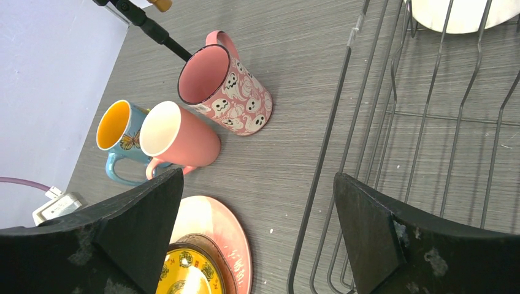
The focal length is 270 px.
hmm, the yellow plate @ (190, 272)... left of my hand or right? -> left
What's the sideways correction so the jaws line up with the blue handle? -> 22.3 cm to the left
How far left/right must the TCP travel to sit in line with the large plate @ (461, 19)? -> 21.6 cm to the right
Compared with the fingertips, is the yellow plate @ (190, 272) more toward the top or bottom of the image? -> bottom
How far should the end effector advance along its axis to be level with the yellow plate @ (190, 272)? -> about 1.5 cm
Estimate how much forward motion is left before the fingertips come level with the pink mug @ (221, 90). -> about 16.7 cm
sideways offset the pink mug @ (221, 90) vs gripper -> 4.5 cm to the left
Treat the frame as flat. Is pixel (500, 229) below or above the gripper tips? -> below
